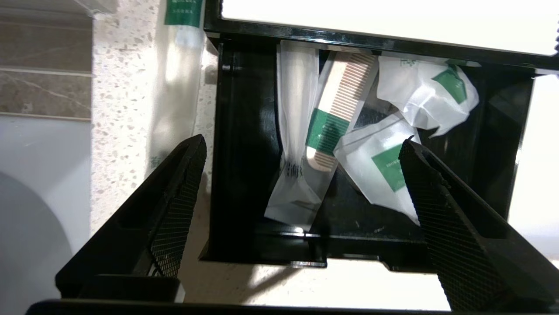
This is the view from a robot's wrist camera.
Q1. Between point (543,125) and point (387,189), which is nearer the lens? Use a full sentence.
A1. Between point (387,189) and point (543,125), the lens is nearest to point (387,189).

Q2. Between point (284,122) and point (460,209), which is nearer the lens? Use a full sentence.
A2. Between point (460,209) and point (284,122), the lens is nearest to point (460,209).

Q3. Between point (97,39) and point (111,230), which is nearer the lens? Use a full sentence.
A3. Between point (111,230) and point (97,39), the lens is nearest to point (111,230).

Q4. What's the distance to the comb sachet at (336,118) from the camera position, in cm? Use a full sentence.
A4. The distance between the lens and the comb sachet at (336,118) is 21.0 cm.

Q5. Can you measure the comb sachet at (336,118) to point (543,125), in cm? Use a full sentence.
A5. Measured point to point, the comb sachet at (336,118) and point (543,125) are 18.6 cm apart.

